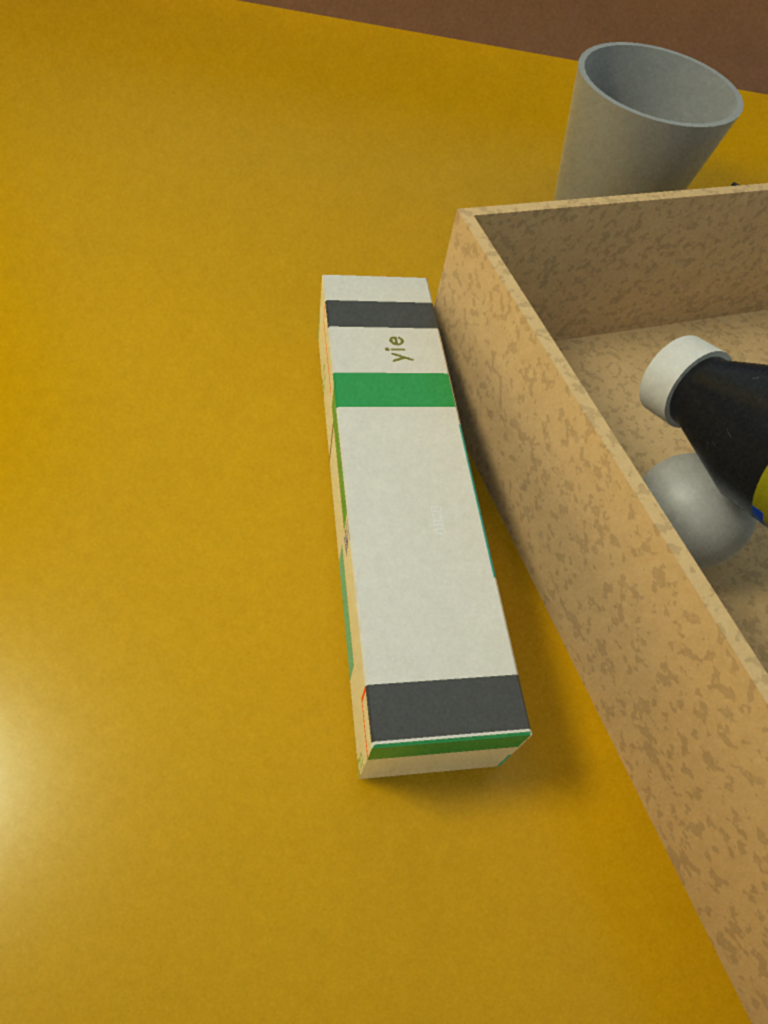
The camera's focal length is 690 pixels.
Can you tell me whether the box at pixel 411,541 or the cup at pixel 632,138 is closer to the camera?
The box.
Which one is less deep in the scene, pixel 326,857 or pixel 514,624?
Pixel 326,857.
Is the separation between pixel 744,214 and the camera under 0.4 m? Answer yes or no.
Yes.
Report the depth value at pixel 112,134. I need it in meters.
0.388 m.
